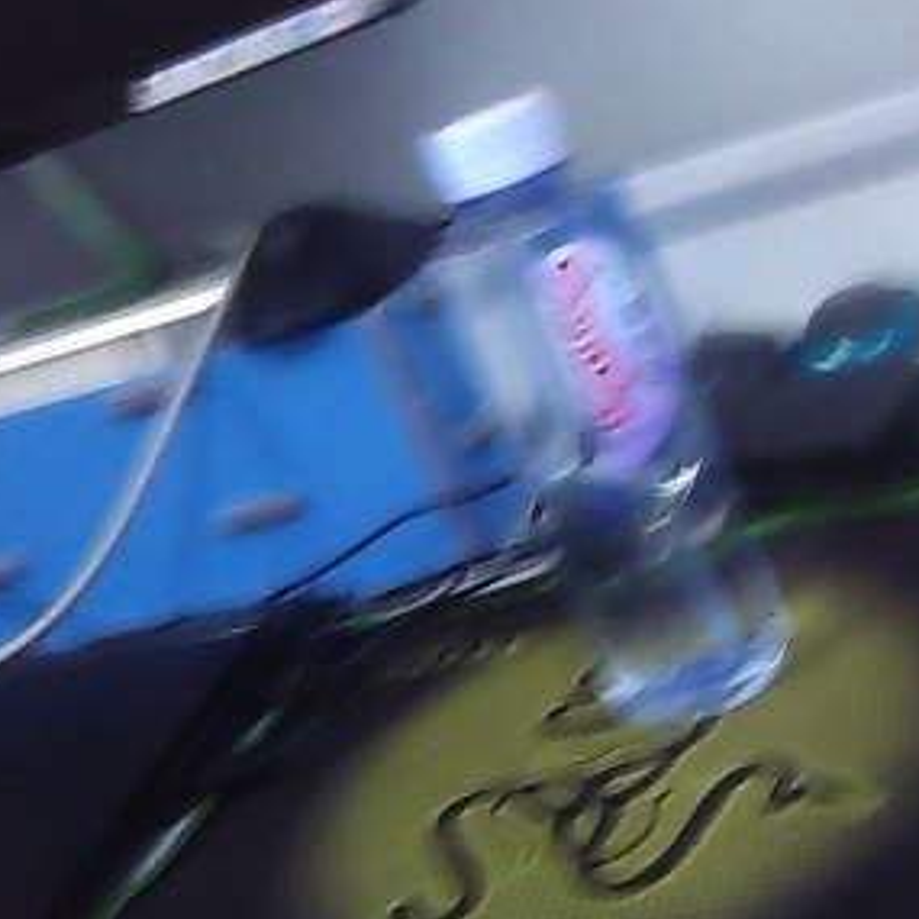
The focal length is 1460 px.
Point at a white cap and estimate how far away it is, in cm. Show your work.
Pixel: (511, 140)
Edges: (430, 174), (562, 121)
Size in the image = √((562 − 430)² + (174 − 121)²) = 142 px
Actual size ≈ 3.8 cm
Depth = focal length × actual size / size in the image = 1460 × 3.8 / 142 = 39.1 cm
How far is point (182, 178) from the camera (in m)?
0.796
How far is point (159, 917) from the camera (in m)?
0.453
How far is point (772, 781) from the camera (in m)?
0.397
